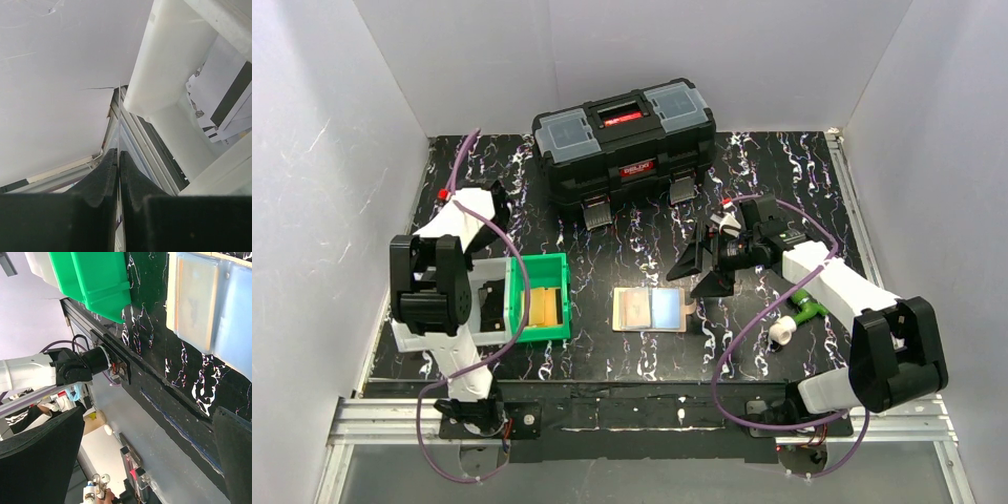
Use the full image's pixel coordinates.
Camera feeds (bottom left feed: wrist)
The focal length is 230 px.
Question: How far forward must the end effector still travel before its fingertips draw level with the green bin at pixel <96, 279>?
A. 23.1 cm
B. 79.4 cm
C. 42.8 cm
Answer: A. 23.1 cm

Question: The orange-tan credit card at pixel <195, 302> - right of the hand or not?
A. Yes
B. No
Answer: A. Yes

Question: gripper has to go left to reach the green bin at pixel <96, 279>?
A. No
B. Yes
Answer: B. Yes

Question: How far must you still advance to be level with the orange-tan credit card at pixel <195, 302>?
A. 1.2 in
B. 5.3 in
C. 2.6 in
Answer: B. 5.3 in

